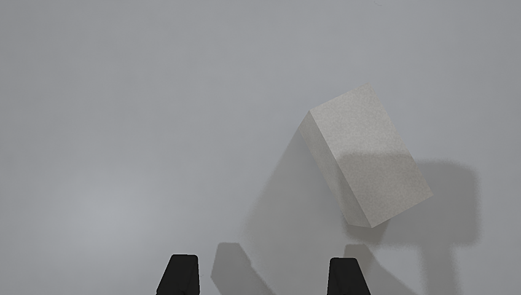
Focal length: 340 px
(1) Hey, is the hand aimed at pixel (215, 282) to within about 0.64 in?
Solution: no
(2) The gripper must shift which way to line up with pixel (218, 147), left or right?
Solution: left
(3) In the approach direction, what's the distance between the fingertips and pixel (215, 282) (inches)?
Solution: about 0.9 in
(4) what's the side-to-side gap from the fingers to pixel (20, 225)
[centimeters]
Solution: left by 11.4 cm
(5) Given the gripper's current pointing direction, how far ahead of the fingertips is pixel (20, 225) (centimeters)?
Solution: about 3.0 cm
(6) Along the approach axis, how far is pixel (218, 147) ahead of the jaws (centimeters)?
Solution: about 5.3 cm
